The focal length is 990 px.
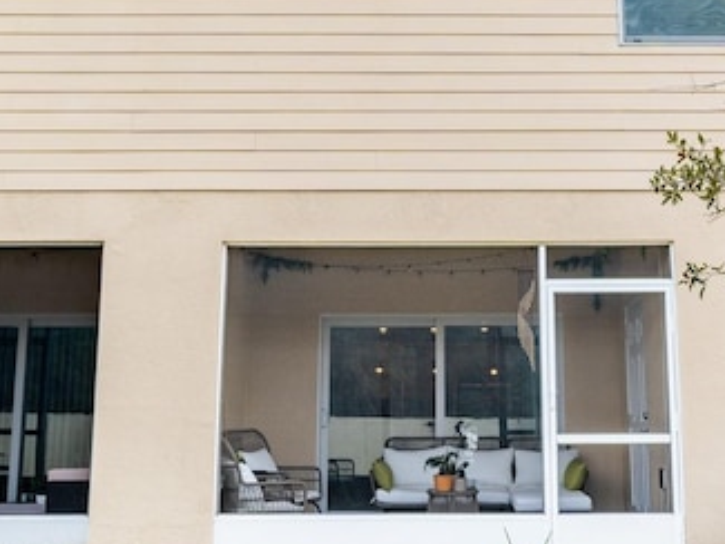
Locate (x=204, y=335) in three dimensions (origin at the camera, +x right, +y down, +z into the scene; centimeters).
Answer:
(-104, 42, 677)

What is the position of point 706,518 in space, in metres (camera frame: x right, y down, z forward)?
(2.22, 1.59, 6.35)

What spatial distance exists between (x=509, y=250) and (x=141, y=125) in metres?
2.67

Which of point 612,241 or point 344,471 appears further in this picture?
point 344,471

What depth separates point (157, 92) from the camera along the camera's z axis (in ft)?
22.8

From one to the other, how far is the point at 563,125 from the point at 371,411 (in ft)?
10.7

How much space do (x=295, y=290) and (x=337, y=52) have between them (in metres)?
2.07

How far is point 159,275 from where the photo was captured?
269 inches

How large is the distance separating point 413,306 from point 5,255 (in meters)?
3.87

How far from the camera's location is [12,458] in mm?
9898

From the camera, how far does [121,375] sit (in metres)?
6.76

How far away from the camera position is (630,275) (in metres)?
6.66

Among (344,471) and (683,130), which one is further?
(344,471)

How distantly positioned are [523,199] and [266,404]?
2.88 m

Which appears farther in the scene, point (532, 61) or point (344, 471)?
point (344, 471)

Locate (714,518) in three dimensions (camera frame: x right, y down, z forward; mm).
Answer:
(2277, 1589, 6339)

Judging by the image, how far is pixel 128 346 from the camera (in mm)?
6783

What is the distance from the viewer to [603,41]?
6.73 metres

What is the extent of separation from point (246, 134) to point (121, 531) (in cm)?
272

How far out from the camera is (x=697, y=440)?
6400 mm

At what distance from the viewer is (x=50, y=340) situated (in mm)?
9930
